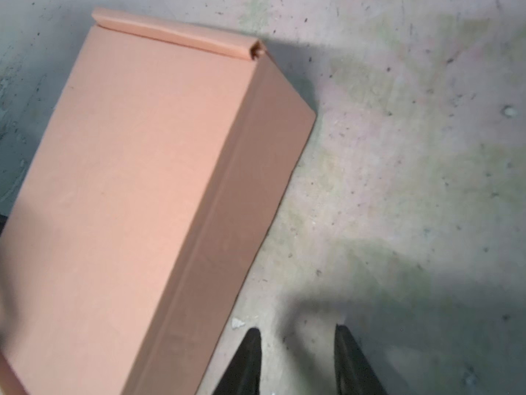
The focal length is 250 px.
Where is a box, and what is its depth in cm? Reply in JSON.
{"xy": [174, 139], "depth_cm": 9.2}
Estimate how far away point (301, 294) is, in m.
0.107
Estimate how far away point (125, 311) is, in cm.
8.6
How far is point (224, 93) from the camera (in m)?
0.087
